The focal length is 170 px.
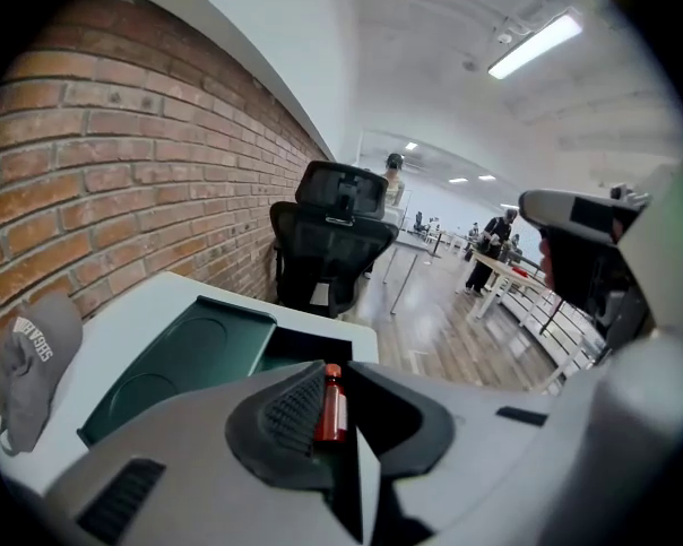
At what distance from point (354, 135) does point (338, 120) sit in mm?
974

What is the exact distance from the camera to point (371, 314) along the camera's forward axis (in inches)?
71.27

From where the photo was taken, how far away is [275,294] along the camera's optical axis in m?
1.443

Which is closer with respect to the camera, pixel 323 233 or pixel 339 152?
pixel 323 233

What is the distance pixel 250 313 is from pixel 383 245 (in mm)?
610

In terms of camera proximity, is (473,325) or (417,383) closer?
(417,383)

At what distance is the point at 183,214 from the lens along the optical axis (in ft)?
1.308

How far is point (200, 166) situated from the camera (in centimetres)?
40.4

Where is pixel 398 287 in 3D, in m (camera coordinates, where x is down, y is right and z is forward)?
(0.219, 0.862, 2.513)

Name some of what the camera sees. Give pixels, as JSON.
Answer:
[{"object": "small bottle", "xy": [334, 406]}, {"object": "box lid", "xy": [166, 366]}]

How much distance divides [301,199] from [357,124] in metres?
2.614

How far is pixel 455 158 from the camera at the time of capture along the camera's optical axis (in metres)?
2.435

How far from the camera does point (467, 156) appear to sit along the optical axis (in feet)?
7.237

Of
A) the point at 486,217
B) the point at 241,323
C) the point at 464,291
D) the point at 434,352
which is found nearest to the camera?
the point at 241,323

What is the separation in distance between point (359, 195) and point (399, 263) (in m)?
3.120

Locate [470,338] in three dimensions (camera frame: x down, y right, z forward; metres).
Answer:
(0.770, 1.556, 1.699)

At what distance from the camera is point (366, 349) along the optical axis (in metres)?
0.323

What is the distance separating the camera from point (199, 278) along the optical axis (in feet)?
1.742
